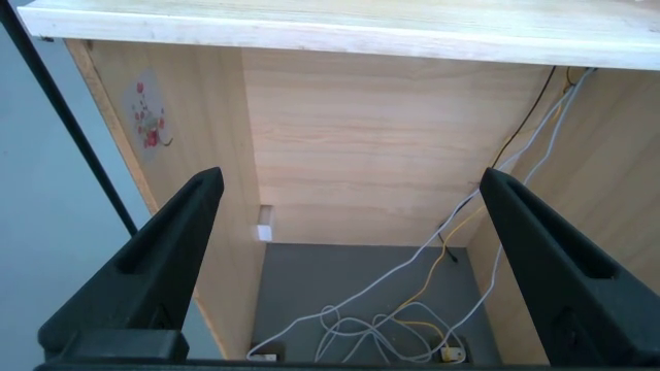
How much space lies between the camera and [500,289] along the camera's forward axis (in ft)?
3.40

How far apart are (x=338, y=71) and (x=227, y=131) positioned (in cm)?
28.6

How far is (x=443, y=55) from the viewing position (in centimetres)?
22.4

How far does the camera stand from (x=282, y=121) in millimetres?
853

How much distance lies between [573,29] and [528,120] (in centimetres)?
70.2

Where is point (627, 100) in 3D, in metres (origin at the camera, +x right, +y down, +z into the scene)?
(0.555, -0.177, 0.655)

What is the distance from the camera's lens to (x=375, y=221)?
113.3 cm

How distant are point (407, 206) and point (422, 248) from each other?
21.6cm

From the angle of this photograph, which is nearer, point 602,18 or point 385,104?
point 602,18

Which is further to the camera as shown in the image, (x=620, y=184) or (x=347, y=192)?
(x=347, y=192)

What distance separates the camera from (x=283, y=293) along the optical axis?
1.10 metres

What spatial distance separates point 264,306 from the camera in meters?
1.07

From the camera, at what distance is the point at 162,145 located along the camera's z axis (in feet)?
1.23

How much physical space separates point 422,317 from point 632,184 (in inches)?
25.51

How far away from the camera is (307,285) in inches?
44.11

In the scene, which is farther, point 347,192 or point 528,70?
point 347,192

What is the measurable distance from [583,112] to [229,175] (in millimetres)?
756

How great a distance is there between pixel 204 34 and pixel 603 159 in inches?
31.10

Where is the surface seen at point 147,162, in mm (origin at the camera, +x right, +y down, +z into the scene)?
(-181, -32, 345)

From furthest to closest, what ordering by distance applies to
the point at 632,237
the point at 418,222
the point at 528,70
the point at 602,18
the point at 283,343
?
the point at 418,222 → the point at 283,343 → the point at 528,70 → the point at 632,237 → the point at 602,18

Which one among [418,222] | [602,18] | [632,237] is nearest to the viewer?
[602,18]

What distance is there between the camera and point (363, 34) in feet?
0.70

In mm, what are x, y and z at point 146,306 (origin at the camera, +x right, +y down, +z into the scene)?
(-42, 25, 79)
